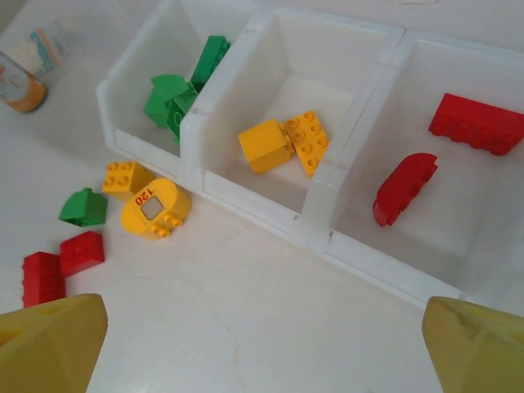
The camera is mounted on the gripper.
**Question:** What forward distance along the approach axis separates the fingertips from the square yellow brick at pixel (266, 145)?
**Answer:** ~21.0 cm

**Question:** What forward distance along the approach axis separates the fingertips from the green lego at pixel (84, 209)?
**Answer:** ~20.9 cm

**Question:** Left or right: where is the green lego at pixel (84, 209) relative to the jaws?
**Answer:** left

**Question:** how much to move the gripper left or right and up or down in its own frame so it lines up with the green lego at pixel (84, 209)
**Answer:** 17.9 cm to the left; 8.2 cm down

